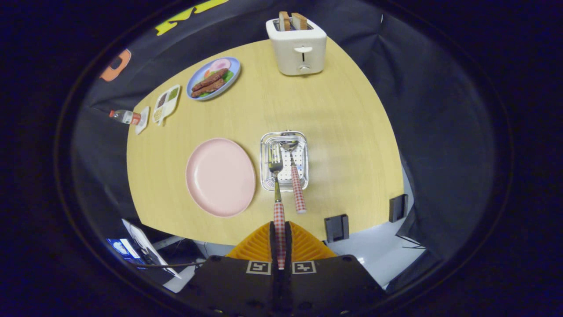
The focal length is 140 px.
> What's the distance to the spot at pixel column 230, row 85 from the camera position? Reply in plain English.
34 cm or so.
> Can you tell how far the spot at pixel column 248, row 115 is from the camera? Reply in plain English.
Roughly 33 cm.
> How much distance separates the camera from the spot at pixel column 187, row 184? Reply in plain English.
The depth is 30 cm.
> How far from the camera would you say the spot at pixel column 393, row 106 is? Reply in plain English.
Roughly 62 cm from the viewpoint.
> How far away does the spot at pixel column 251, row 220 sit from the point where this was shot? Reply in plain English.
31 cm.
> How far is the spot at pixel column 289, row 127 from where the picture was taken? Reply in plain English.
It's roughly 32 cm from the lens.
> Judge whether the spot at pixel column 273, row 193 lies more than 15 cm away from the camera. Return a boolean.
true
